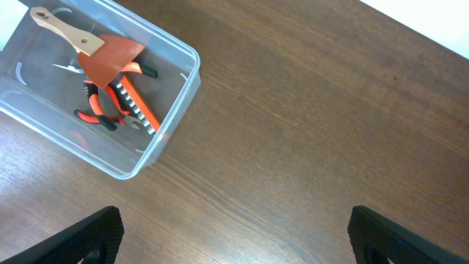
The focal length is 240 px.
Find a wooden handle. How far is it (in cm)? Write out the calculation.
Pixel: (83, 40)
Edges: (30, 12), (97, 49)
Apparent size = √((97 − 30)² + (49 − 12)²) = 77 px
True size ≈ 12.2 cm
Depth = focal length × true size ÷ apparent size = 240 × 12.2 ÷ 77 = 38.0 cm
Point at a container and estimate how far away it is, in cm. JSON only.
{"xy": [42, 94], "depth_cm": 39.3}
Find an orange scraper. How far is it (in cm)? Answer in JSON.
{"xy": [108, 51], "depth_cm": 37.2}
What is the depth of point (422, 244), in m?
0.062
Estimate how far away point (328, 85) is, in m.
0.395
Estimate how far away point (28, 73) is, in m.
0.395
